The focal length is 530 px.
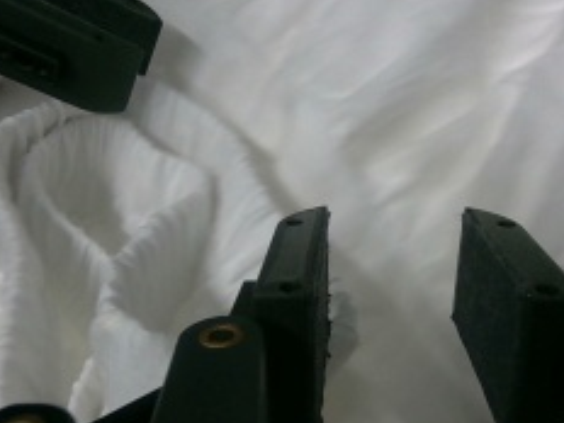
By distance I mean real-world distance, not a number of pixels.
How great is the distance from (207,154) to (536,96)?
13.3 centimetres

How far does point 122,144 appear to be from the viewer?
22.6 cm

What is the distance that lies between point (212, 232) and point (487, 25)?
152mm

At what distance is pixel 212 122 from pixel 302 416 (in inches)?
6.57

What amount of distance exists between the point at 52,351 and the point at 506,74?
7.96 inches

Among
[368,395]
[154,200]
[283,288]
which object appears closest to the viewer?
[283,288]

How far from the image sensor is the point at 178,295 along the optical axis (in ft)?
0.625

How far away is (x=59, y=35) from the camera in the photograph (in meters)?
0.153

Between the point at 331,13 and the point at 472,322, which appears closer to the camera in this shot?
the point at 472,322

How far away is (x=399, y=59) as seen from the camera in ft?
0.755

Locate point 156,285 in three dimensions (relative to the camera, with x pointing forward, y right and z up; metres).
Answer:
(0.184, -0.042, -0.025)

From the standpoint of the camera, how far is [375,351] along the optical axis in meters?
0.165

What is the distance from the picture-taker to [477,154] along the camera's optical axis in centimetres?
19.7

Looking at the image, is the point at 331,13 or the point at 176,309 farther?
the point at 331,13

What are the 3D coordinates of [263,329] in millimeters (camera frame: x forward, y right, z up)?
(74, -2, -16)

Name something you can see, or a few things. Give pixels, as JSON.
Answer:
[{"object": "ribbed band", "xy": [35, 232]}]

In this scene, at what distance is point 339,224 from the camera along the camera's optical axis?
7.73 inches

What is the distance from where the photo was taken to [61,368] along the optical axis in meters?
0.183
